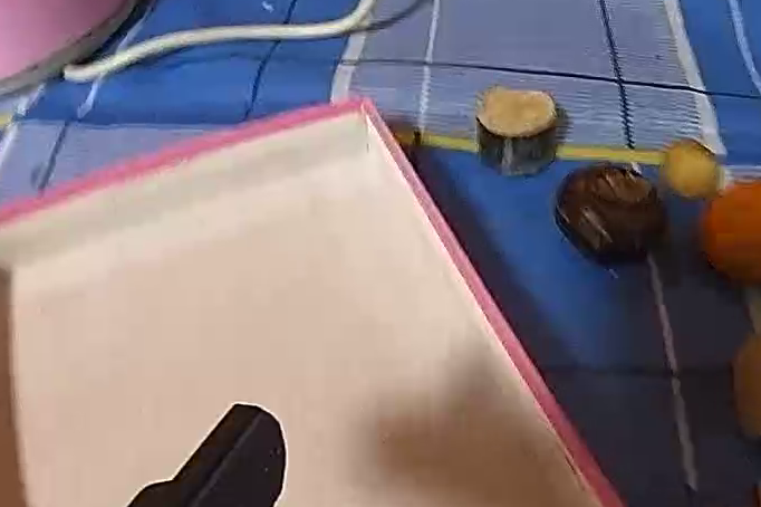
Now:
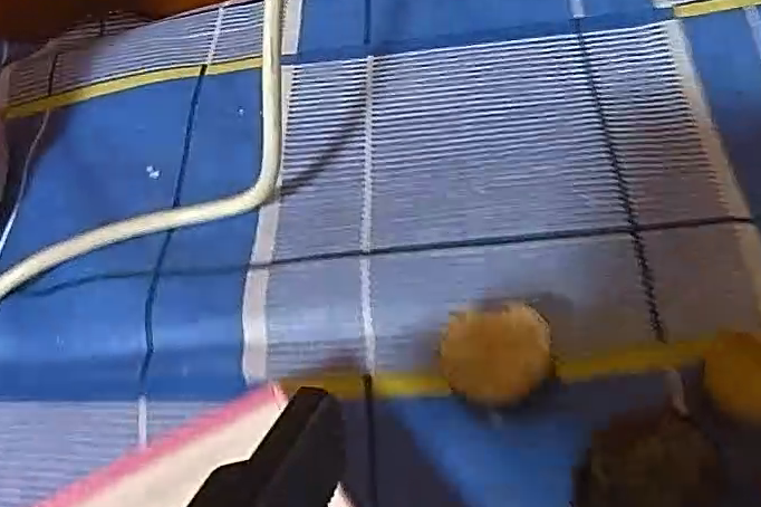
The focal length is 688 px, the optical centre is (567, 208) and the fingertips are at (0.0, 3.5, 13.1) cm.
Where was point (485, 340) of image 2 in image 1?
[510, 102]
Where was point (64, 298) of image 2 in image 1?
[183, 69]
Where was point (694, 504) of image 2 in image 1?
[640, 232]
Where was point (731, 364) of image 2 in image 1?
[677, 151]
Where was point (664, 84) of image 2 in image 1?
[654, 6]
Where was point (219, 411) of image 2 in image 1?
[318, 110]
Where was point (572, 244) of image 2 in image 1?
[574, 81]
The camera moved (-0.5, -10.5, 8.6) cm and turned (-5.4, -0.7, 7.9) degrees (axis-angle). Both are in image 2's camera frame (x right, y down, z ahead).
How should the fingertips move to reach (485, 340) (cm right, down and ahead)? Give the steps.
Same point in image 1: (510, 102)
Lens distortion: small
Without the rotation = (510, 102) rotated by (5.4, 0.7, -7.9) degrees = (499, 43)
Disparity in y = 43 - 340 = -297 px
Pixels from centre = 43 - 208 = -165 px
Depth = (focal length * move down - pixels from centre * move ahead) / disparity = (688 * (-10.5) - (-165) * 8.6) / (-297) = (-7224 - (-1419)) / (-297) = -5805 / (-297) = 19.5 cm
Right of the camera = (x - centre x) * depth / focal length = (485 - 567) * 19.5 / 688 = -2.3 cm
Down from the camera = (y - centre y) * depth / focal length = (340 - 208) * 19.5 / 688 = 3.7 cm
Offset = (right, down, depth) - fingertips = (-2.3, 3.7, 19.5) - (0.0, 3.5, 13.1) = (-2.3, 0.2, 6.4) cm
Between the fingers? no
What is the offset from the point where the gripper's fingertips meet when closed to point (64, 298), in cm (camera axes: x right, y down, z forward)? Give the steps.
Same point in image 1: (183, 69)
Lens distortion: too large to triangulate
Depth by eye: about 21.0 cm
Right of the camera: about -19.3 cm
Down from the camera: about 3.5 cm
Offset = (right, down, depth) - fingertips = (-19.3, 3.5, 21.0) - (0.0, 3.5, 13.1) = (-19.3, 0.0, 7.9) cm
Between the fingers? no
